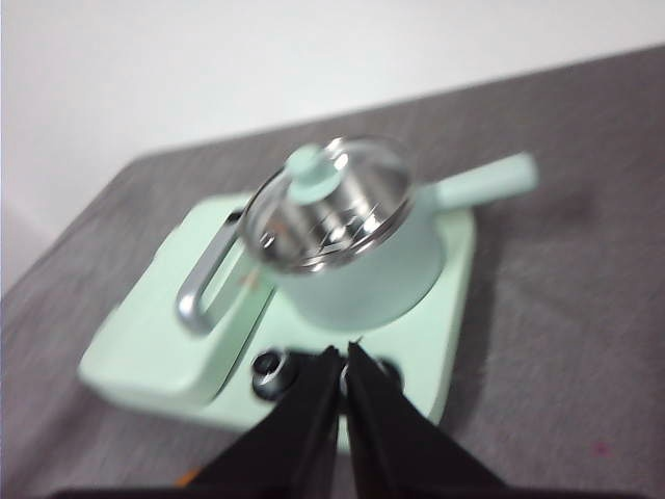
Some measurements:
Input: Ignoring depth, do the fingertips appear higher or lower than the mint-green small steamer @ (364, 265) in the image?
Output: In the image, the fingertips appear lower than the mint-green small steamer @ (364, 265).
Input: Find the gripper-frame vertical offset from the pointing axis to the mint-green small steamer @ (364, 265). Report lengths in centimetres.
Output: Go 6.3 centimetres down.
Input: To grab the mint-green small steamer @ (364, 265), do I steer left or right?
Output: For the mint-green small steamer @ (364, 265), it's right.
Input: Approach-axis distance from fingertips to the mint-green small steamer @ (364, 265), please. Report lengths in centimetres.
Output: 20.9 centimetres or so.
